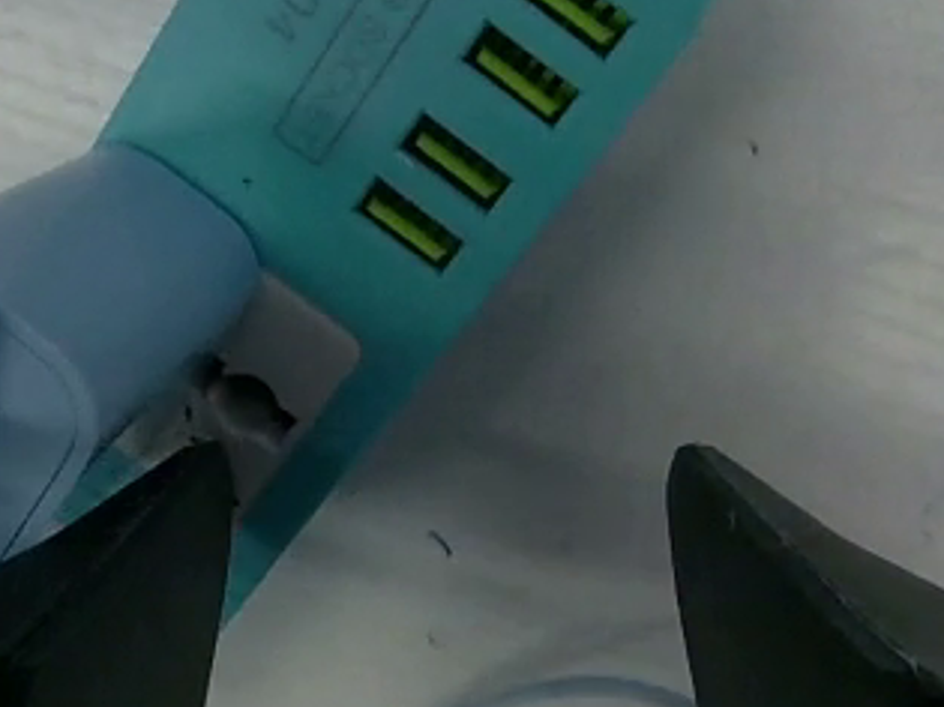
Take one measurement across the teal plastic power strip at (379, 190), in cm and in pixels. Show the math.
True span ~ 4.8 cm
Endpoints: (168, 23), (496, 284)
Span in pixels = sqrt((496 - 168)**2 + (284 - 23)**2) = 419 px
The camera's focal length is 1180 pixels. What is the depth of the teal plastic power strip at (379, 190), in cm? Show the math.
Distance from the camera = focal length * true span / span in pixels = 1180 * 4.8 / 419 = 13.5 cm
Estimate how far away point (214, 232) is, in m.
0.136
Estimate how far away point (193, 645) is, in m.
0.130
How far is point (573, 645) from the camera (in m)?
0.187
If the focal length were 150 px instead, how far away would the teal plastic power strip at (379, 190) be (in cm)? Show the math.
Distance from the camera = focal length * true span / span in pixels = 150 * 4.8 / 419 = 1.7 cm
